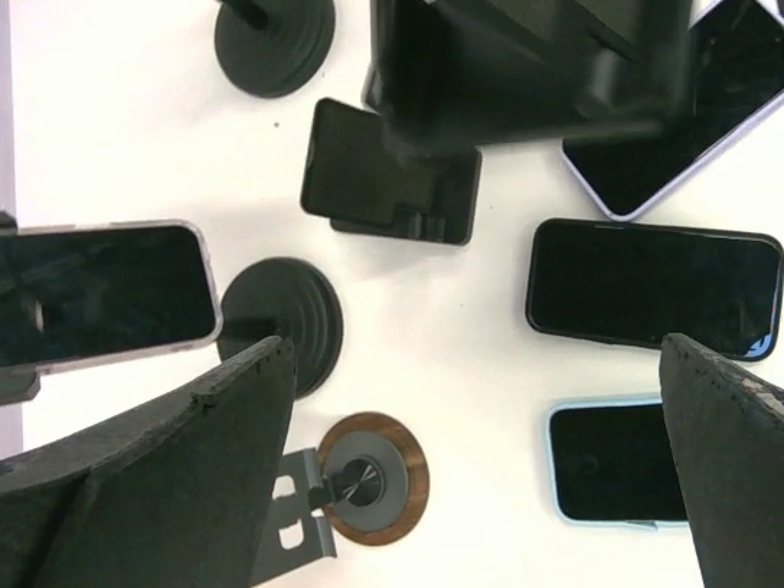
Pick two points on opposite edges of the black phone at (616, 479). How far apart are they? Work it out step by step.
Physical span ≈ 7.3 cm
Edges: (609, 401), (621, 523)
Span in pixels = √((621 - 609)² + (523 - 401)²) = 123 px
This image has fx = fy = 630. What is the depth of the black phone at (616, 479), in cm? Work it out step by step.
Distance from the camera = focal length · physical span / span in pixels = 630 · 7.3 / 123 = 37.4 cm
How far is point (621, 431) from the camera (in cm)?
37.8
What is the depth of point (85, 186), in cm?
58.4
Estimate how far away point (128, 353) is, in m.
0.311
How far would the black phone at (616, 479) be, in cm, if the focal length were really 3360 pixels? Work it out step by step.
Distance from the camera = focal length · physical span / span in pixels = 3360 · 7.3 / 123 = 199.4 cm
